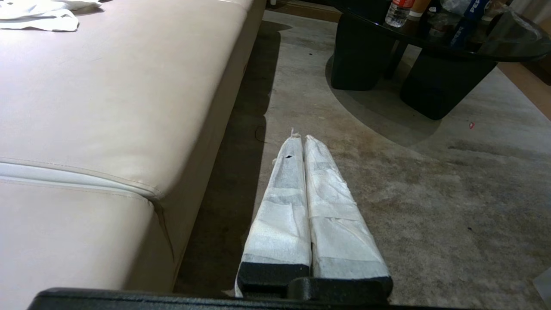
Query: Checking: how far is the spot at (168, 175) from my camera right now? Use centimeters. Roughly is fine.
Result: 41
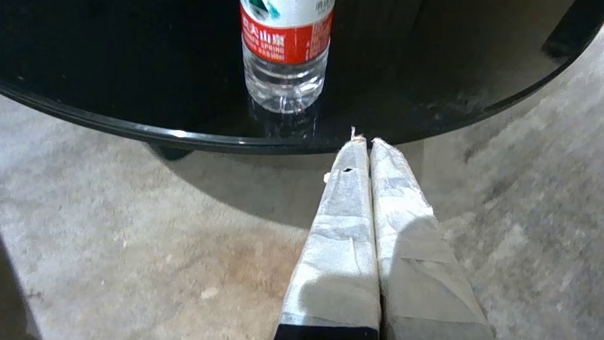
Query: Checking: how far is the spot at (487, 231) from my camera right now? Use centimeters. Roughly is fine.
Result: 78
